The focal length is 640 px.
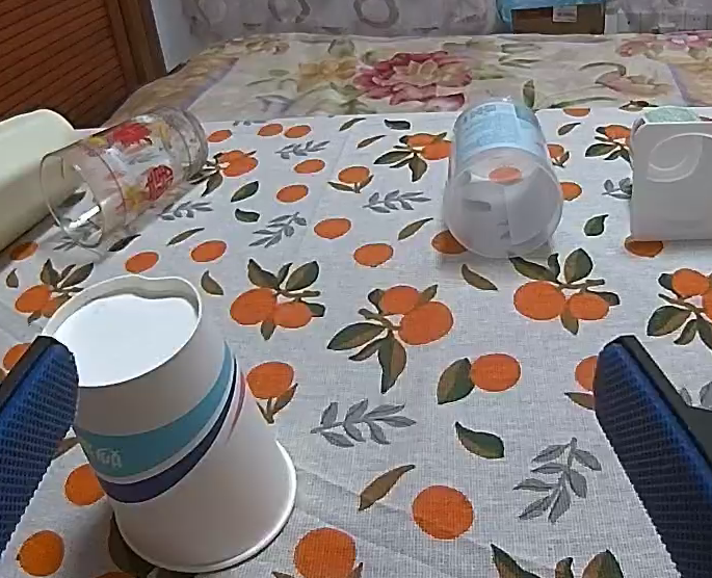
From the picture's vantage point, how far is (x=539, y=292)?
296 mm

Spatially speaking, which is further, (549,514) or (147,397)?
(549,514)

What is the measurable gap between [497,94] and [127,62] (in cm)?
89.2

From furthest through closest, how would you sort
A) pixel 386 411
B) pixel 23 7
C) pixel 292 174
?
pixel 23 7, pixel 292 174, pixel 386 411

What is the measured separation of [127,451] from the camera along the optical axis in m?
0.172

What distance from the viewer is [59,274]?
14.39 inches

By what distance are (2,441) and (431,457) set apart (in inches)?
6.83

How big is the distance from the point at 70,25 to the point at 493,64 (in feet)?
3.074

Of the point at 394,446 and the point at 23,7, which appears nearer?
the point at 394,446

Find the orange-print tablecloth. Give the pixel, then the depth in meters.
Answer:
(444, 506), 0.214 meters

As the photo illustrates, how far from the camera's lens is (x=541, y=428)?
23.4cm

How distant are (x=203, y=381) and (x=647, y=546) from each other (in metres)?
0.151

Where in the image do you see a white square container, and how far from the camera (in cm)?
[693,179], 28.8 cm

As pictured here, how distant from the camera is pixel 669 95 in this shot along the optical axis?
107.8 cm

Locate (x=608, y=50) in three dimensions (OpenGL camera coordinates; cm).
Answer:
(58.2, 51.9, -130.1)

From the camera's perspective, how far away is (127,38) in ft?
4.613

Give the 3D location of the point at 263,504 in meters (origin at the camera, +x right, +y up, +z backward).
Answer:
(-0.030, -0.074, -0.207)

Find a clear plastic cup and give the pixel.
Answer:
[501, 184]

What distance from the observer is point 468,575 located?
192 millimetres

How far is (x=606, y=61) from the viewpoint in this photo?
124.2 cm
